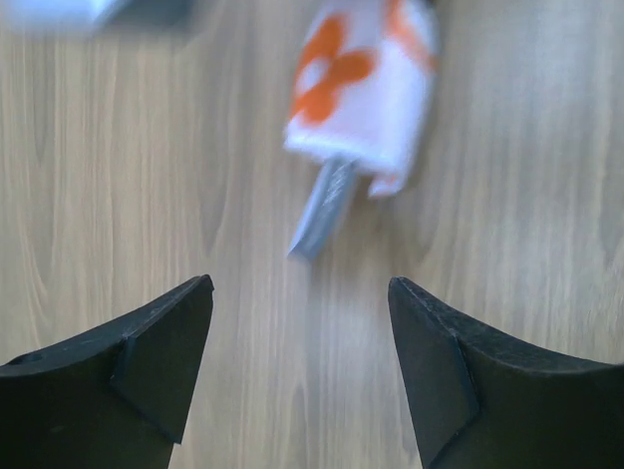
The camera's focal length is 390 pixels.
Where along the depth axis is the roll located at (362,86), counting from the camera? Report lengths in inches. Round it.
6 in.
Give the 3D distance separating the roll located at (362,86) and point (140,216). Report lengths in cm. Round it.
19 cm.
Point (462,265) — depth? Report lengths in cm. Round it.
21 cm.
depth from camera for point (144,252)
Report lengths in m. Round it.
0.28 m.
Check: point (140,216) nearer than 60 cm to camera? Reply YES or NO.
YES.
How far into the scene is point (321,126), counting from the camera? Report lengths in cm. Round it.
17 cm.
